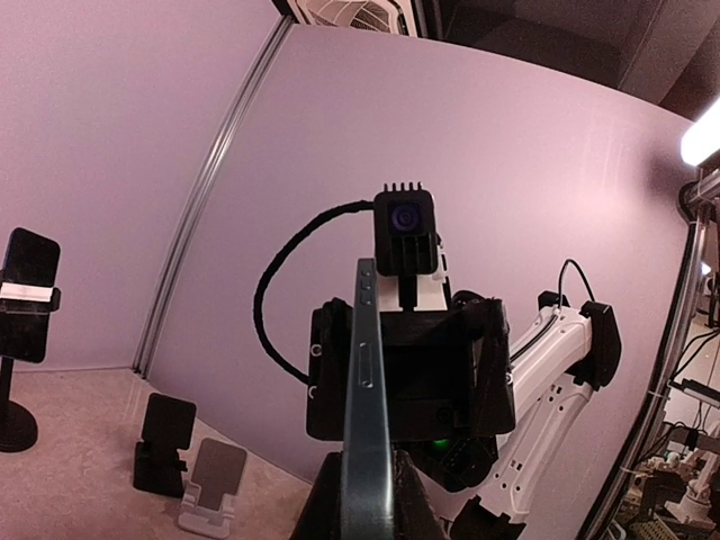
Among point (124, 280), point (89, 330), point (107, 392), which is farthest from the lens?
point (124, 280)

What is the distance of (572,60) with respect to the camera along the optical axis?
2565mm

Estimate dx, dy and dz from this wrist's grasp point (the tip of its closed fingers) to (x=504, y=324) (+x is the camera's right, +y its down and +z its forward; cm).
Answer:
(6.5, -2.6, 8.1)

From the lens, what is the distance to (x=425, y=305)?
23.4cm

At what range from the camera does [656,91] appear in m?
2.019

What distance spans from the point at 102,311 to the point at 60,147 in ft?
1.123

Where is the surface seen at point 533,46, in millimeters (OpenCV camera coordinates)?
(1399, -1818, 2663)

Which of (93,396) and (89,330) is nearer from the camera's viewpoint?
(93,396)

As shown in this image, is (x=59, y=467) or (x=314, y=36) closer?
(x=59, y=467)

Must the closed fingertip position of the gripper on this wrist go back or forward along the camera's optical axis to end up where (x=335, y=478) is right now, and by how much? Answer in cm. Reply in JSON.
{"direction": "back", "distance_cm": 1.7}

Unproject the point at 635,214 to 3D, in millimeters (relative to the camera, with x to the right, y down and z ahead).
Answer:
(515, -106, 621)

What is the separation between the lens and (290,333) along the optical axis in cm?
75.9

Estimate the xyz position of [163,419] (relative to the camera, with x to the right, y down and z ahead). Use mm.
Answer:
(-263, 197, 460)

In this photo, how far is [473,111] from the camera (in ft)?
2.408

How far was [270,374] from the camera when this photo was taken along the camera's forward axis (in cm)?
75.9

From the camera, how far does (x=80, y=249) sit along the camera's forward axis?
601 millimetres

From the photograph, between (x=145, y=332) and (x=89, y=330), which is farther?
(x=145, y=332)

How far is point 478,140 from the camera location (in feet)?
2.369

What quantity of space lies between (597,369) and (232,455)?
448 mm

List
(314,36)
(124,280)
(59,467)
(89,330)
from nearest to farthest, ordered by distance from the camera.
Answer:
(59,467), (89,330), (124,280), (314,36)

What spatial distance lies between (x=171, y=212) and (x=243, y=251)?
19.2cm

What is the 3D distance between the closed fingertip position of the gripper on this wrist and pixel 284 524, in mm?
503

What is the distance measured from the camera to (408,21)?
2.308m

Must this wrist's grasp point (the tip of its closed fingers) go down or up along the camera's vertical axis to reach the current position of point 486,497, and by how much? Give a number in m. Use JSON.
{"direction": "down", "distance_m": 0.221}

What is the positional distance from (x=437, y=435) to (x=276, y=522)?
0.427 meters

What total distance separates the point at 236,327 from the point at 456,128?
60.1 centimetres

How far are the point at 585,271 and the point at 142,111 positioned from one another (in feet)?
2.857
